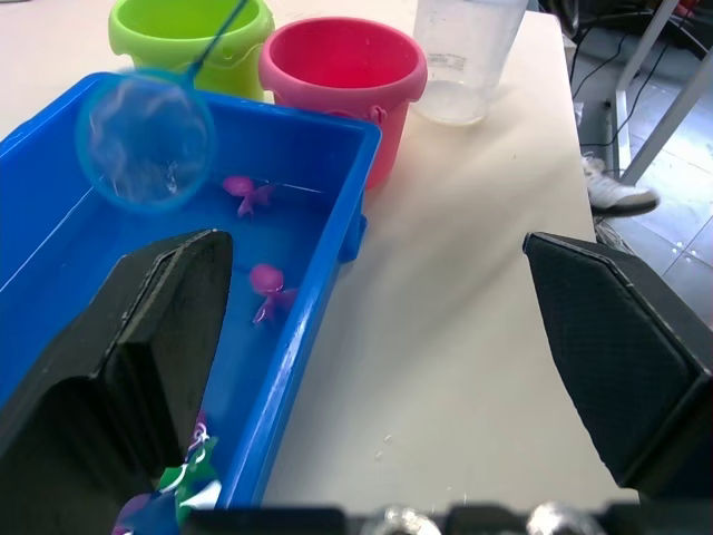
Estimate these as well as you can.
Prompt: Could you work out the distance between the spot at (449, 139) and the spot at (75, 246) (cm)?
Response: 32.5 cm

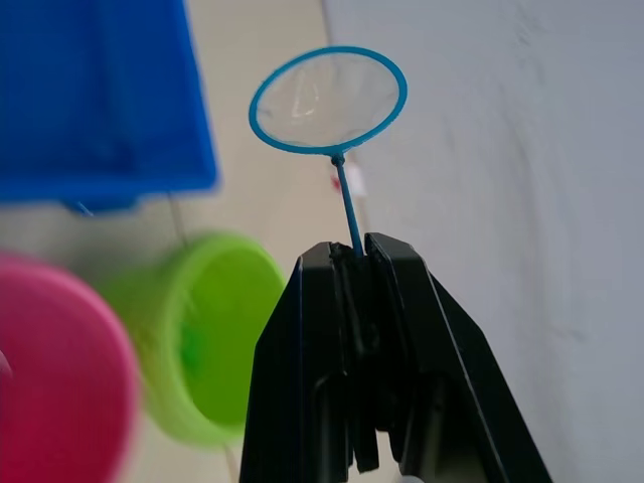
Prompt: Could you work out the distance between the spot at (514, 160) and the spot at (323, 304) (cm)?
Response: 59.4 cm

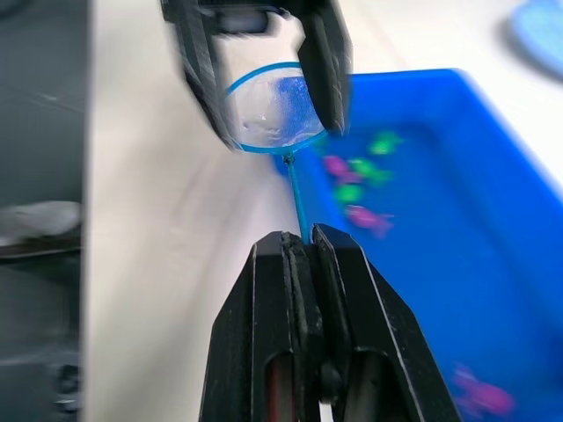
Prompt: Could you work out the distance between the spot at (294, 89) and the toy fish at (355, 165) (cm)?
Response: 15.4 cm

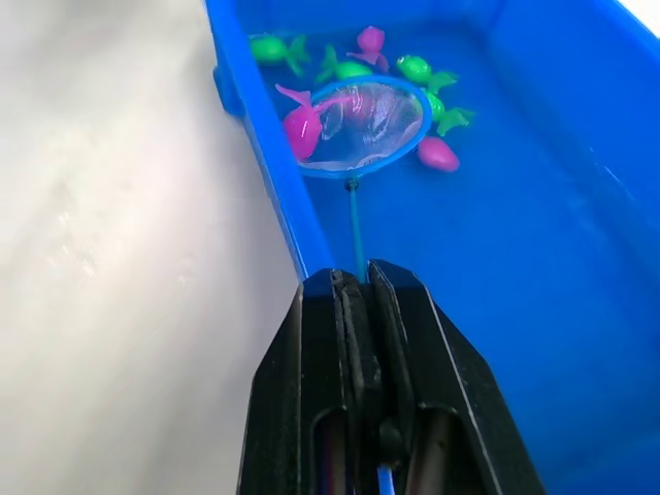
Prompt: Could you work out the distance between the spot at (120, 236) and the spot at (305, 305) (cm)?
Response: 17.6 cm

